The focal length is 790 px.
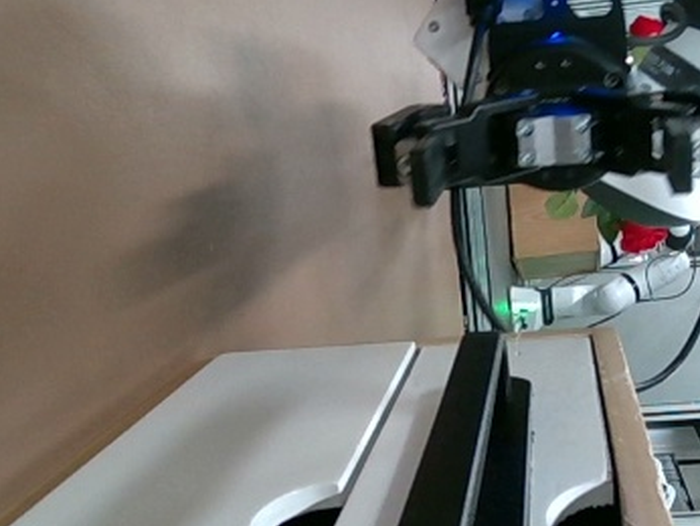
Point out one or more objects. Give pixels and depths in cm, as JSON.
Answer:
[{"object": "handle", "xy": [464, 486], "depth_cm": 15.7}]

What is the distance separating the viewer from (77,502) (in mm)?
266

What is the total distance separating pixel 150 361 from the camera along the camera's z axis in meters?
0.366

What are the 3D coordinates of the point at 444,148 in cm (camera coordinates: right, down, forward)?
(4.3, -5.1, 35.3)

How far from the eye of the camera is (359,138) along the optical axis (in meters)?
0.784

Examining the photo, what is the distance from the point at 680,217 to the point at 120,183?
0.311 m

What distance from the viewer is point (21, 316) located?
0.286 m

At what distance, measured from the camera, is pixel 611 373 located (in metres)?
0.288

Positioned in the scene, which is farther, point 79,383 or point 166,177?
point 166,177

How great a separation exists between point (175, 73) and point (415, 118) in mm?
130

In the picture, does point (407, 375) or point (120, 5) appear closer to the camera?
point (407, 375)

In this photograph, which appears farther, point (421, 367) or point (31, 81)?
point (421, 367)

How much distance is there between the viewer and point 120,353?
13.51 inches

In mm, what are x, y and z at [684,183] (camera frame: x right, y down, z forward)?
(151, -36, 339)

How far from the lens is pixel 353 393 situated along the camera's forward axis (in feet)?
1.015

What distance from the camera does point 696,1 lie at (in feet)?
1.439

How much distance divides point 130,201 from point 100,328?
63mm

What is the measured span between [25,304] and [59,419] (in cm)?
4.5
